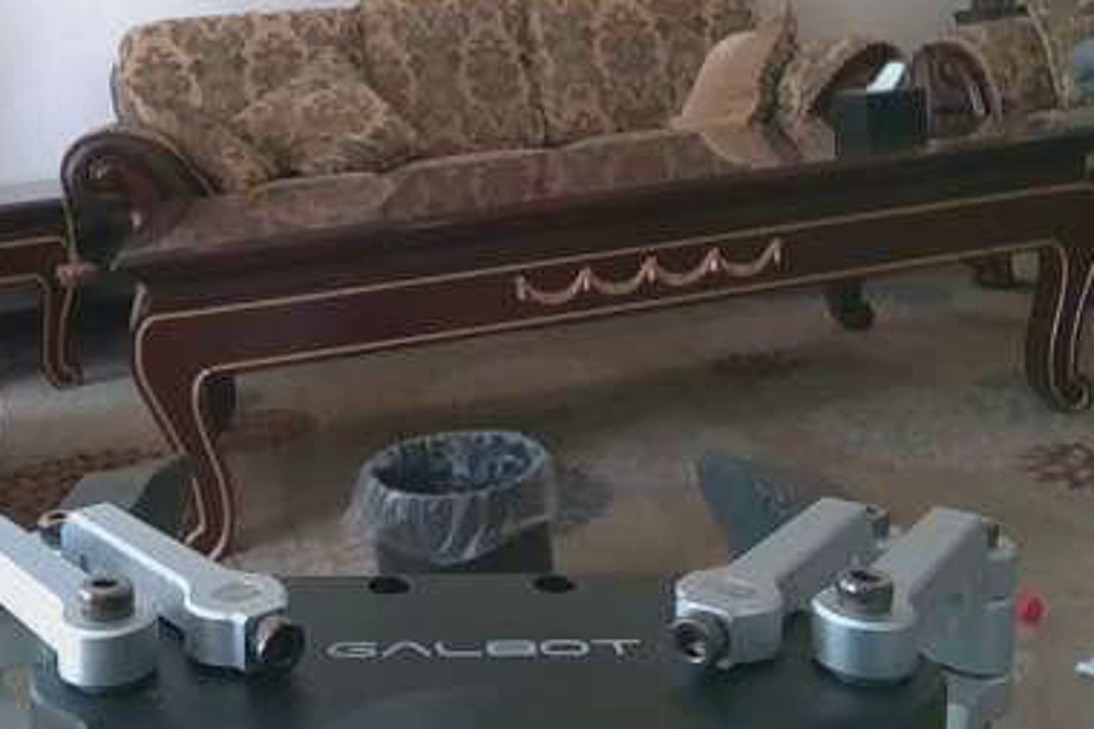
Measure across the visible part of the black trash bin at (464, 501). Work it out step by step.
True size ~ 23.3 cm
Opposite edges: (352, 501), (554, 501)
Size in the image = 554 - 352 = 202 px
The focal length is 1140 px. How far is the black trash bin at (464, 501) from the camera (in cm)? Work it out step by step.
Distance from the camera = focal length * true size / size in the image = 1140 * 23.3 / 202 = 131.5 cm
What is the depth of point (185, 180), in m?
2.90
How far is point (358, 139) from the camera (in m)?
3.25
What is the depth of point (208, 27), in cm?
345.7
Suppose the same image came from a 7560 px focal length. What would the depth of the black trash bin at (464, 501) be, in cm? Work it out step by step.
Distance from the camera = focal length * true size / size in the image = 7560 * 23.3 / 202 = 872.0 cm
